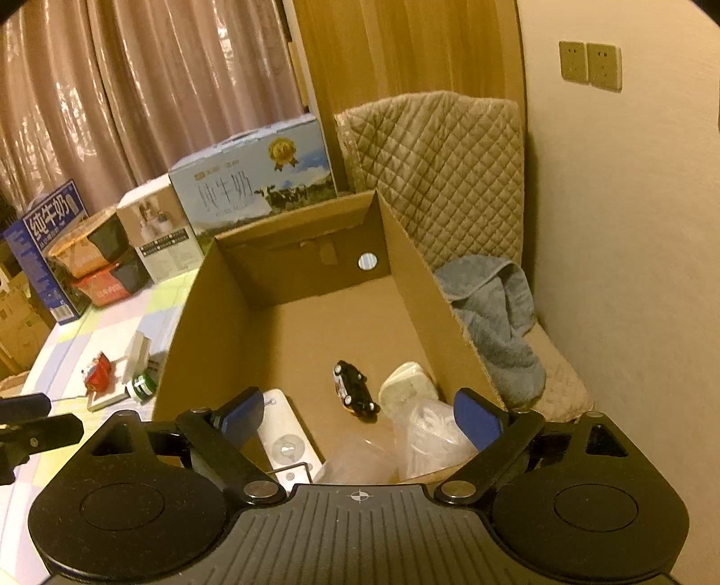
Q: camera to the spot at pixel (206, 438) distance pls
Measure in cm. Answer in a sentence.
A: The range from the camera to the spot at pixel (206, 438) is 7.4 cm.
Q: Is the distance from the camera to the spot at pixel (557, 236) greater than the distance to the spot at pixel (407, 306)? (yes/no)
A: yes
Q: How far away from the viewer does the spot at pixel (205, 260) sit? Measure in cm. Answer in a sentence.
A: The distance from the camera to the spot at pixel (205, 260) comes out to 34.5 cm.
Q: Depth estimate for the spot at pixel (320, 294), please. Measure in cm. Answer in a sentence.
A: Looking through the camera, the spot at pixel (320, 294) is about 46.0 cm away.
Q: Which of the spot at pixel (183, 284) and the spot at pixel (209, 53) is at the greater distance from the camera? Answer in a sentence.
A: Out of the spot at pixel (183, 284) and the spot at pixel (209, 53), the one further from the camera is the spot at pixel (209, 53).
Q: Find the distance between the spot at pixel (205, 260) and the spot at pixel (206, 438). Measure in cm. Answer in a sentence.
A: The distance from the spot at pixel (205, 260) to the spot at pixel (206, 438) is 31.4 cm.
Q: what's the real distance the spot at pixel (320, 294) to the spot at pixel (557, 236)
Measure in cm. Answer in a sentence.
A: distance from the spot at pixel (320, 294) to the spot at pixel (557, 236) is roughly 62.7 cm
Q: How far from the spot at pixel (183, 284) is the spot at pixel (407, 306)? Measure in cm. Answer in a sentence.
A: The spot at pixel (407, 306) and the spot at pixel (183, 284) sit about 42.8 cm from each other.
